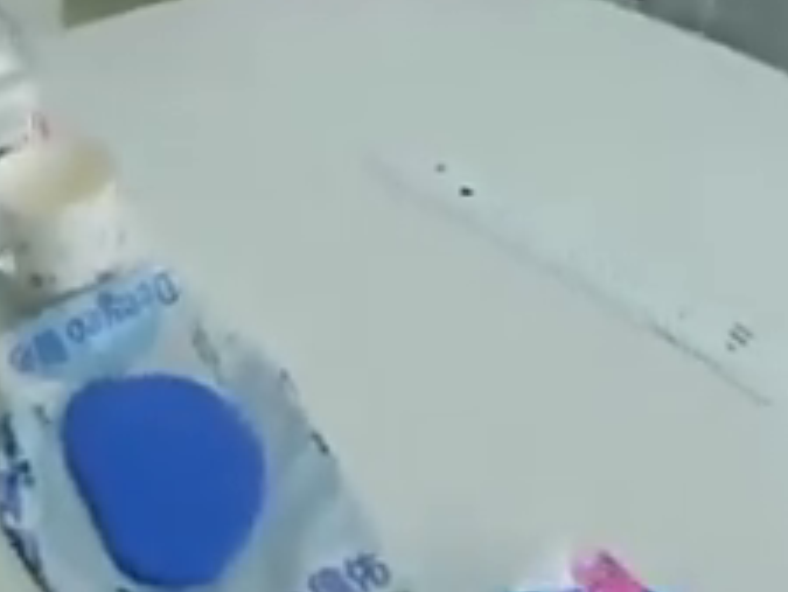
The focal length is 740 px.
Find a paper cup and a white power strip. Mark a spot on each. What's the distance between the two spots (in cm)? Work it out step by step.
Paper cup: pixel (57, 197), depth ≈ 32.3 cm
White power strip: pixel (726, 345), depth ≈ 35.9 cm
Difference in the image plane ≈ 35.8 cm
Depth difference = 35.9 - 32.3 = 3.6 cm
Distance = √(difference in the image plane² + depth difference²) = √(35.8² + 3.6²) = 36.0 cm
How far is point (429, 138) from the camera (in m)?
0.53
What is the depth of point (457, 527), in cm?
28.2
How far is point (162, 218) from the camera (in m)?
0.45
